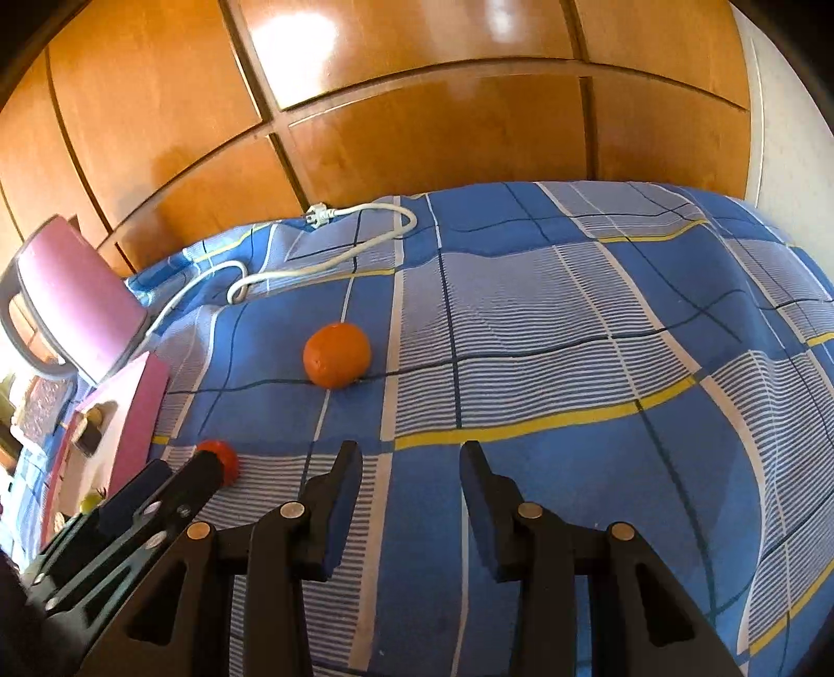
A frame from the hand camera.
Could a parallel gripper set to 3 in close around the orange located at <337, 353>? Yes.
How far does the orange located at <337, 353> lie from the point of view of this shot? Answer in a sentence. It's about 6.7 in away.
